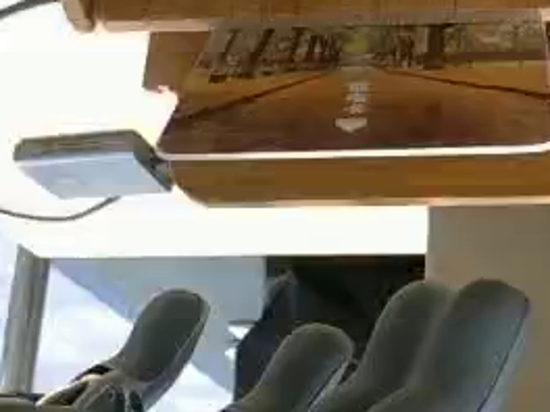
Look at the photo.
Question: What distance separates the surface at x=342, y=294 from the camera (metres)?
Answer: 0.761 m.

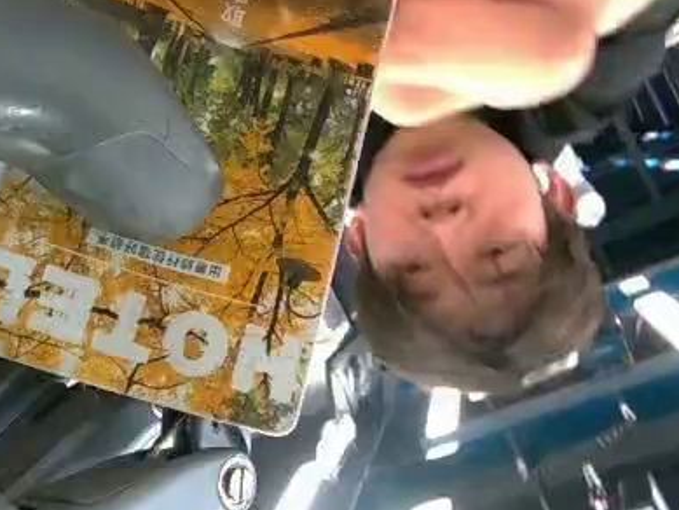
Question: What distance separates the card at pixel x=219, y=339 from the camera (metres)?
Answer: 0.114 m.

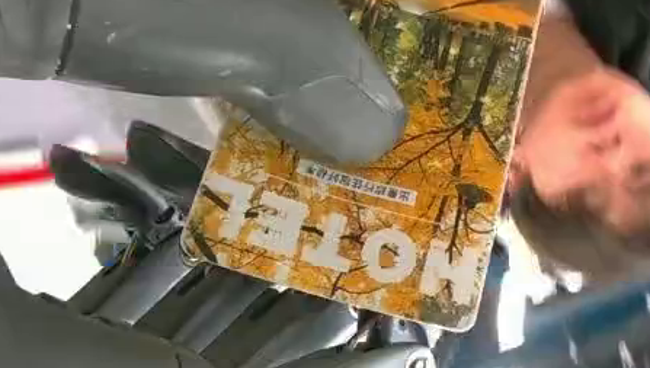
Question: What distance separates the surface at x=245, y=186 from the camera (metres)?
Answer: 0.117 m.

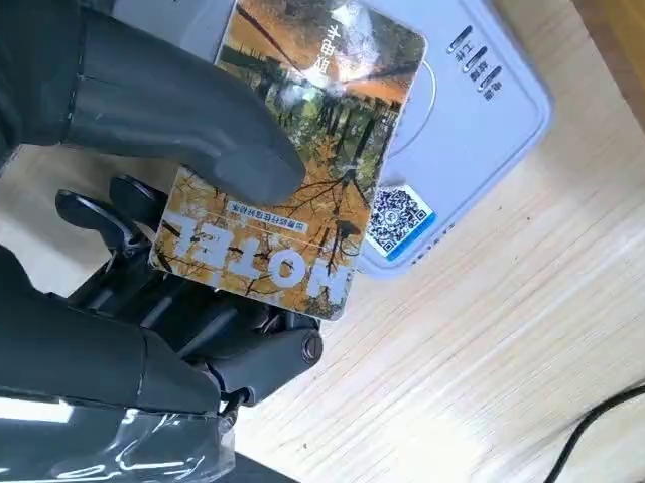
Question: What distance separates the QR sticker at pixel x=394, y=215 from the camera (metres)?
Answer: 0.162 m.

